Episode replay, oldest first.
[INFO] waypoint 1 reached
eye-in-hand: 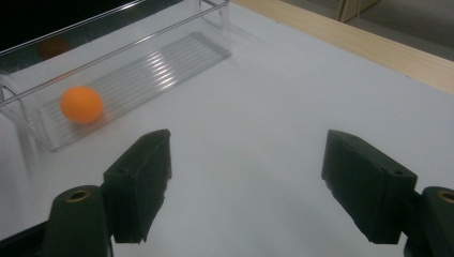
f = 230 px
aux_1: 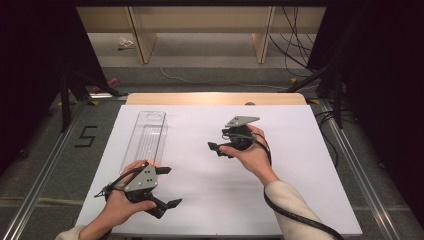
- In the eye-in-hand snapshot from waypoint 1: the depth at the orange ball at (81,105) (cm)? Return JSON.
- {"estimate_cm": 24.9}
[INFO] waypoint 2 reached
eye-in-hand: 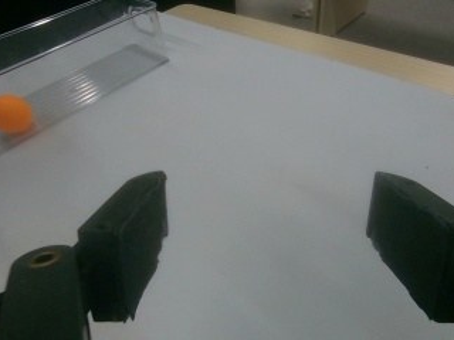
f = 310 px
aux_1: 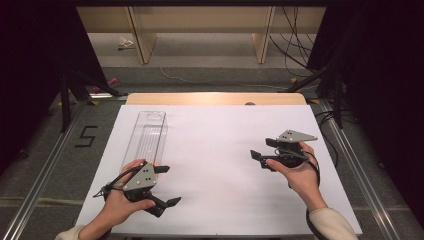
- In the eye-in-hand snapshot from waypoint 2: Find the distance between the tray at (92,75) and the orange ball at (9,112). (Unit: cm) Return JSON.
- {"estimate_cm": 12.1}
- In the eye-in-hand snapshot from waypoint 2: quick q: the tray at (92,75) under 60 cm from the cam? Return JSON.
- {"estimate": true}
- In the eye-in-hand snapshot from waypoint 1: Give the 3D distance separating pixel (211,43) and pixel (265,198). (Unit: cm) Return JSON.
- {"estimate_cm": 24.0}
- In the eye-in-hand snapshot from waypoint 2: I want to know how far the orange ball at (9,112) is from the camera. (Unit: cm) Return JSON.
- {"estimate_cm": 33.1}
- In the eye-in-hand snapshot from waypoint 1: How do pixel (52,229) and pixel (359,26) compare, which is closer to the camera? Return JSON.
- {"estimate": "pixel (52,229)"}
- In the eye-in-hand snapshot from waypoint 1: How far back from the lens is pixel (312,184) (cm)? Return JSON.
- {"estimate_cm": 20.1}
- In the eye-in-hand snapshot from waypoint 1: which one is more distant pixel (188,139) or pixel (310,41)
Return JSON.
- {"estimate": "pixel (310,41)"}
